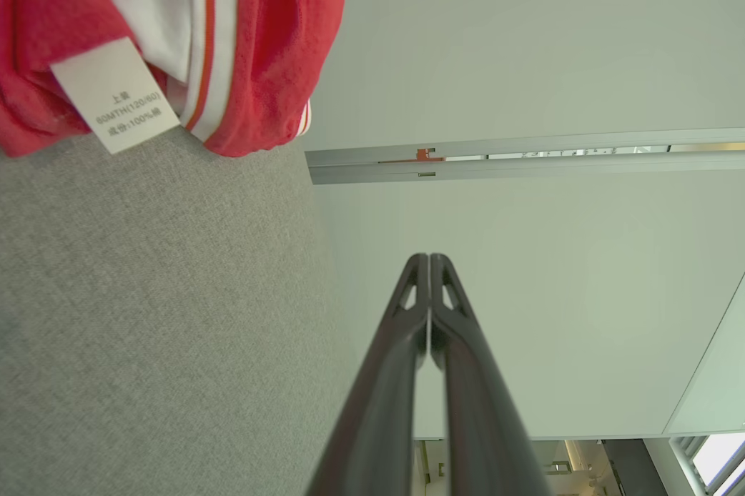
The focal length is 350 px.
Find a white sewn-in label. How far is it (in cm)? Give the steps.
Position in the image: (114, 96)
Edge pixels: (81, 115), (151, 74)
Apparent size = sqrt((151 - 81)**2 + (115 - 74)**2) = 81 px
Physical size ~ 2.7 cm
Depth = focal length * physical size / apparent size = 350 * 2.7 / 81 = 11.7 cm
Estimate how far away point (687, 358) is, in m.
0.912
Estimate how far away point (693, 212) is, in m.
0.712
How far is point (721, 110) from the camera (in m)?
0.602
